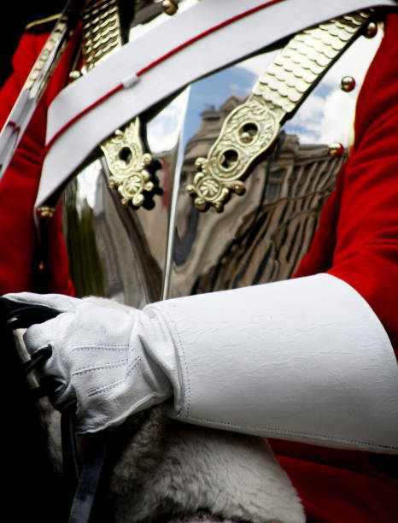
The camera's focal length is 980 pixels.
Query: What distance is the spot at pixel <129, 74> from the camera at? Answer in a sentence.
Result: The depth of the spot at pixel <129, 74> is 101.2 centimeters.
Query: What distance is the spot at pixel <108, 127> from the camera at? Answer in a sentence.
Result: The depth of the spot at pixel <108, 127> is 101.0 centimeters.
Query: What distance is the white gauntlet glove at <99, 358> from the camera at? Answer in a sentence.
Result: The depth of the white gauntlet glove at <99, 358> is 72.5 centimeters.
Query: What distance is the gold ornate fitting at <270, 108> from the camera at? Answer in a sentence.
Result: The depth of the gold ornate fitting at <270, 108> is 95.8 centimeters.
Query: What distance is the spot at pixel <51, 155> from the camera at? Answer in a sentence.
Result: The depth of the spot at pixel <51, 155> is 105.5 centimeters.
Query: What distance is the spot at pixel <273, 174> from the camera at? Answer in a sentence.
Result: The depth of the spot at pixel <273, 174> is 95.3 centimeters.
